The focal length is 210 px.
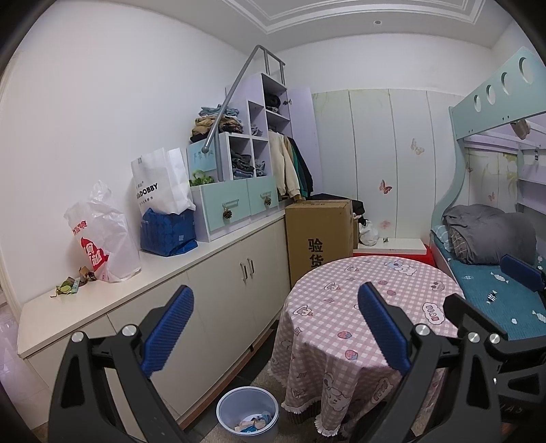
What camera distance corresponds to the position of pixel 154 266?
775 mm

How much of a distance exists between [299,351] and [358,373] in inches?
6.39

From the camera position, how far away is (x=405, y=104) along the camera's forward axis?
1.40m

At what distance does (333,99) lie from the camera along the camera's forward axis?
170.8cm

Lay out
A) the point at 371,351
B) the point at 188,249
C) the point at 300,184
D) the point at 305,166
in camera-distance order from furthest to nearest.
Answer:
the point at 305,166 > the point at 300,184 > the point at 188,249 > the point at 371,351

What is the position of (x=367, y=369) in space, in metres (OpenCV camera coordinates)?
(0.186, 0.282, 0.318)

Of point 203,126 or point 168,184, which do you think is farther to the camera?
point 203,126

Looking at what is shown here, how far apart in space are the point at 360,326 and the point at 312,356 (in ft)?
0.44

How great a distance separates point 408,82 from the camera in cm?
131.5

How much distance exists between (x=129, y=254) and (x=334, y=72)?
2244mm

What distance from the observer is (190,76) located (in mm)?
1193

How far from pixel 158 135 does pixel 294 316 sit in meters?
1.24

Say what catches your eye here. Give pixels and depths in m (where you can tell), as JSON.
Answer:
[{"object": "white counter", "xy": [164, 273], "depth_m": 0.702}, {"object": "plastic bag", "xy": [102, 235], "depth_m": 0.621}, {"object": "floor bin", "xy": [247, 414]}]

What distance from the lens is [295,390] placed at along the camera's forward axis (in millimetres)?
468

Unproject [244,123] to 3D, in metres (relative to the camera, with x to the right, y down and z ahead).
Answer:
(-0.203, -0.722, 1.316)

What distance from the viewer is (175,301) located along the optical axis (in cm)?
9.1

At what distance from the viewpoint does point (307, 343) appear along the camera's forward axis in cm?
42.2

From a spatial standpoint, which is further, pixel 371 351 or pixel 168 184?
pixel 168 184
